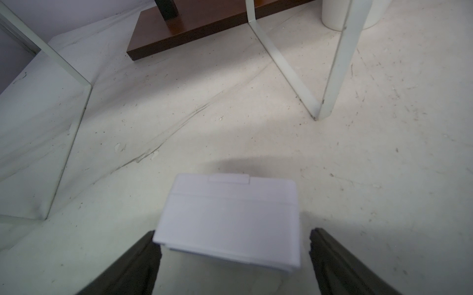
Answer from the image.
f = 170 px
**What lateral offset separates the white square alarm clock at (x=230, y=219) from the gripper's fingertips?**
Left: 0.002 m

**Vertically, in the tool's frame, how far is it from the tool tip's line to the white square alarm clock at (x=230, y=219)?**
Up: 0.032 m

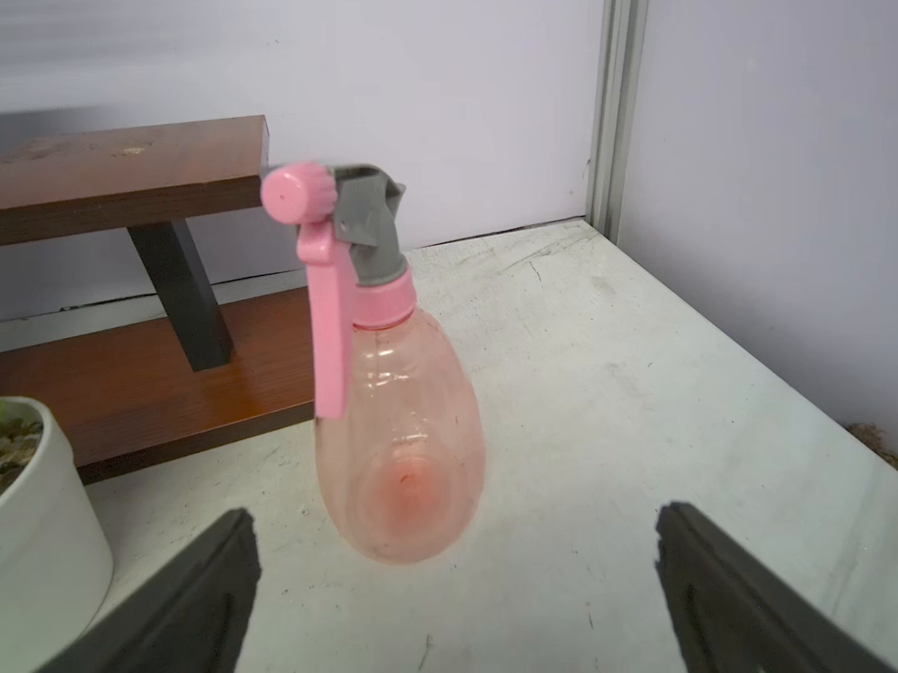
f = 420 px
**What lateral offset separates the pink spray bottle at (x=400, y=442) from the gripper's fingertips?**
Left: 0.024 m

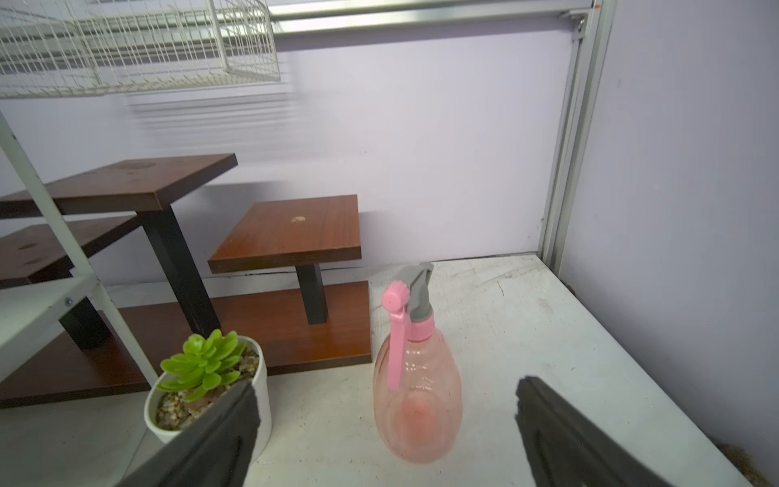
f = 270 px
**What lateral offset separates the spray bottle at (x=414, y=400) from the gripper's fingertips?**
Right: 0.023 m

